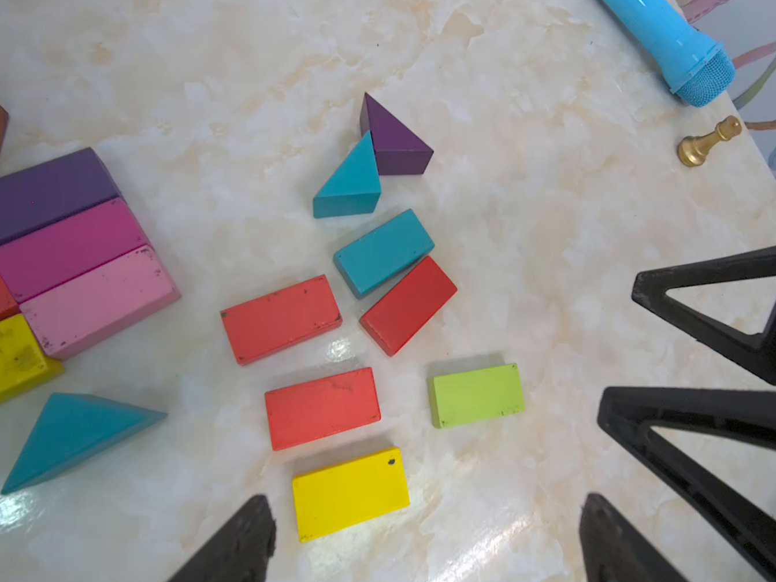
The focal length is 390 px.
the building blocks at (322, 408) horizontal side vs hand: Left
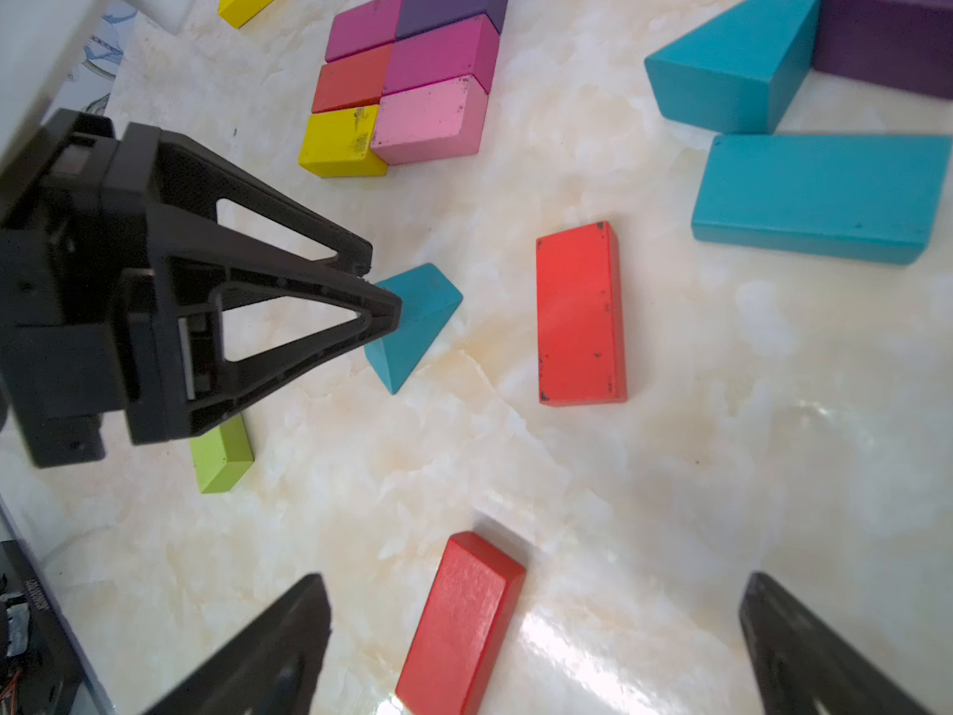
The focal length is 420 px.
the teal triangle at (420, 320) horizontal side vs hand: Left
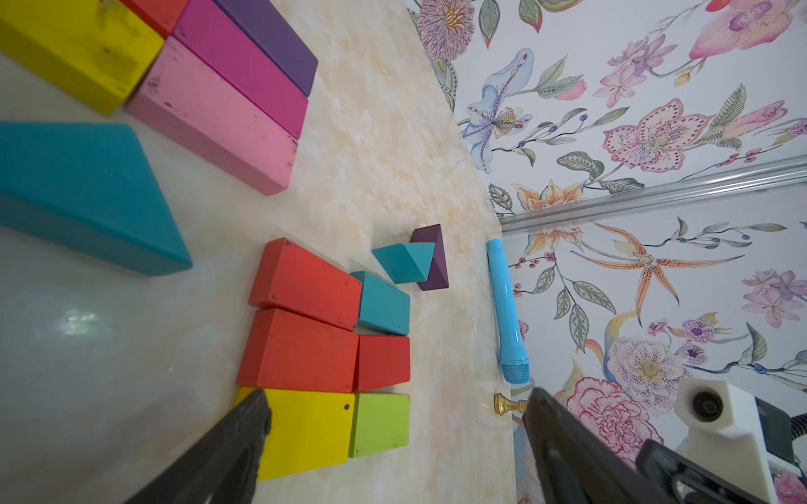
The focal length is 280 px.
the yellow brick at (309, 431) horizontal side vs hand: Left
